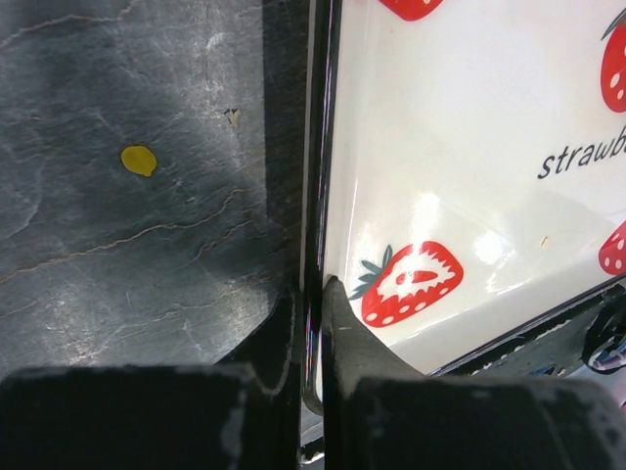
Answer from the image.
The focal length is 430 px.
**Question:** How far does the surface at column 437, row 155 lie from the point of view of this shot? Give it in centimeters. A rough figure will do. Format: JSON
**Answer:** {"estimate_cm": 15}

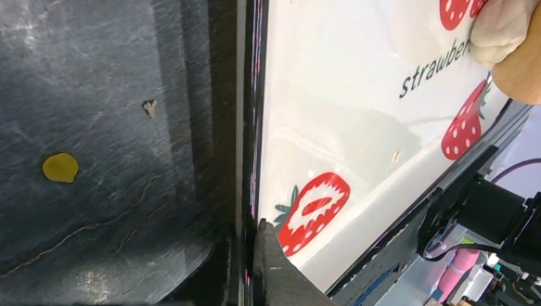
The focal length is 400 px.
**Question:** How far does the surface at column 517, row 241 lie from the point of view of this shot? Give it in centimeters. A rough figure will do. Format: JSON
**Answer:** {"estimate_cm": 44}

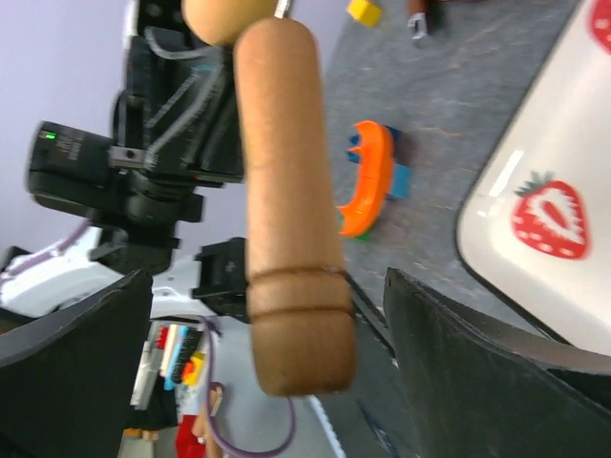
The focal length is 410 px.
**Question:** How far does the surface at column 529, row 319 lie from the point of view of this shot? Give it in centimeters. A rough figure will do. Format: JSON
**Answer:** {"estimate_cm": 28}

